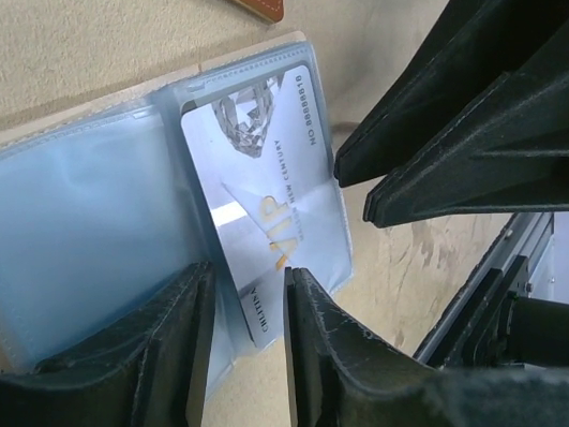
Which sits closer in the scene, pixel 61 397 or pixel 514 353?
pixel 61 397

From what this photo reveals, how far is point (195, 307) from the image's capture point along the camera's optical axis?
0.410 feet

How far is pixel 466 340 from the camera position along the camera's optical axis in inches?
15.33

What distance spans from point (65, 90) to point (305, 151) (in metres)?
0.08

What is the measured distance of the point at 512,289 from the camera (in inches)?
18.60

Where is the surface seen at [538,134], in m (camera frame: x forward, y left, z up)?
(0.154, -0.084, 0.026)

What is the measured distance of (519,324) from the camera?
1.445 ft

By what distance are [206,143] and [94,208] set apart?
37 millimetres

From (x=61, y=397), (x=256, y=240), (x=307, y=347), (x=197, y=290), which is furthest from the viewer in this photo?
(x=256, y=240)

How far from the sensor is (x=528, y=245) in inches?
22.50

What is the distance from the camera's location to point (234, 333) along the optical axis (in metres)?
0.16

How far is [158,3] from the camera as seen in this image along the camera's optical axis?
13.5cm

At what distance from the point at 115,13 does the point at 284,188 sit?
0.07 meters

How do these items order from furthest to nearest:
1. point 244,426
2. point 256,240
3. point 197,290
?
point 244,426 > point 256,240 > point 197,290

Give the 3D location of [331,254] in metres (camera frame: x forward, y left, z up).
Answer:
(0.187, -0.019, -0.016)

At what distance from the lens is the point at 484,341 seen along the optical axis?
407 millimetres

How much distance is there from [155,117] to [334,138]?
0.11 metres

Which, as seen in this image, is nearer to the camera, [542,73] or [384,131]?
[542,73]

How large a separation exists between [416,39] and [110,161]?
0.740 ft

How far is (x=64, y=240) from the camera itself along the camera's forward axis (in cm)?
11.0

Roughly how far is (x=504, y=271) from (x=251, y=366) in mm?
377

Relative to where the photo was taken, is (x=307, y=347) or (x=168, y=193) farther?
(x=168, y=193)

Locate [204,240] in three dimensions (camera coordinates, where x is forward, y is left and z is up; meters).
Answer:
(0.144, 0.025, -0.008)
